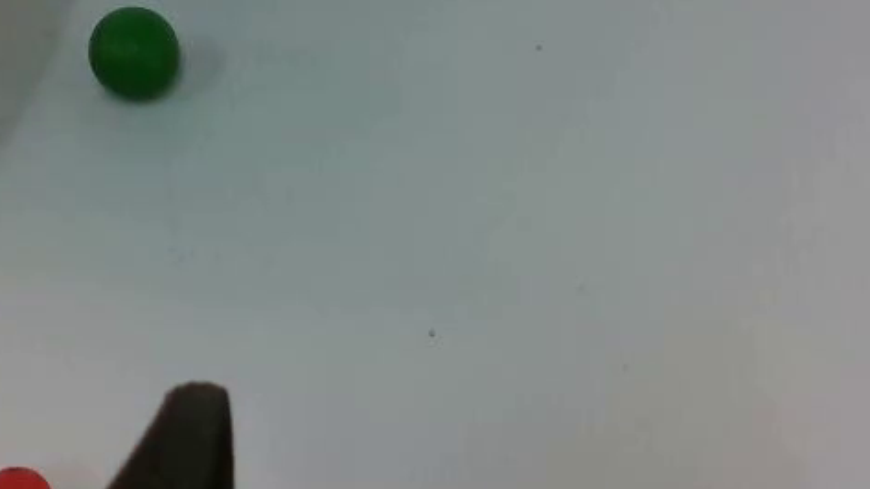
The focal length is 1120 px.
Which half of the photo, right or left, would you crop off to get rid of the green ball?
1) right
2) left
Answer: 2) left
If you stood where the camera is, facing the same way, which way, left or right, would you turn your head to look straight at the green ball?
1) left
2) right
Answer: 1) left
